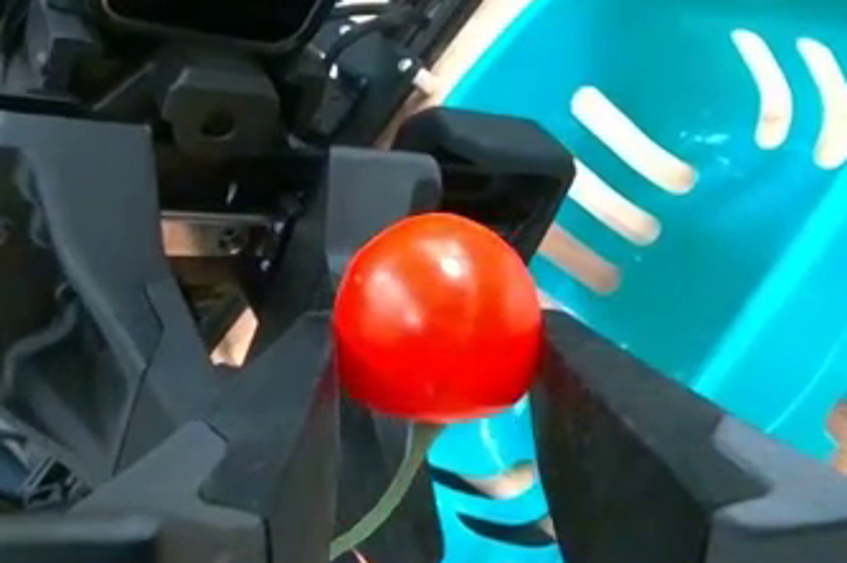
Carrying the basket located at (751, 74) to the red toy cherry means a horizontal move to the left in the frame.
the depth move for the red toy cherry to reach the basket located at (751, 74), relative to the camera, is farther
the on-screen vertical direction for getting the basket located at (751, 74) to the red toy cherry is down
